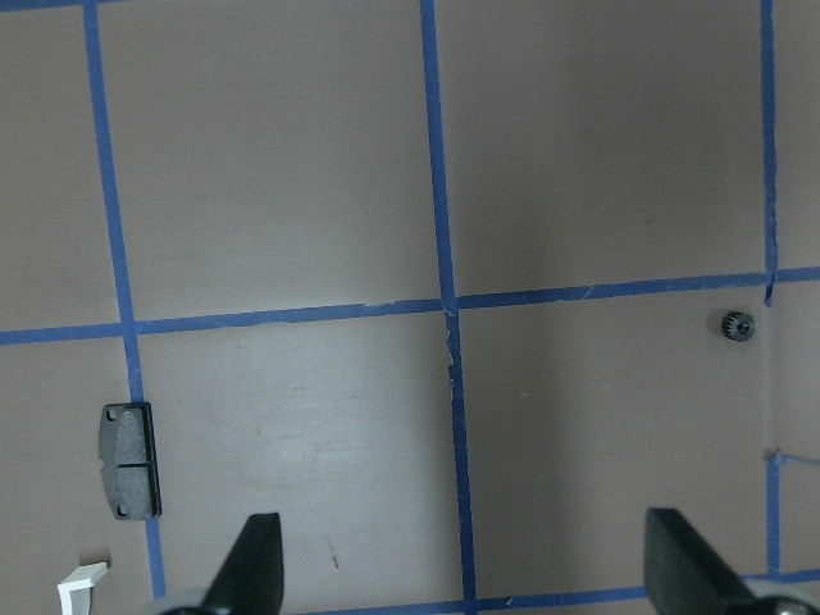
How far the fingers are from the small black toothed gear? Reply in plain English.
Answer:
Measured from the fingertips, the small black toothed gear is 0.369 m away.
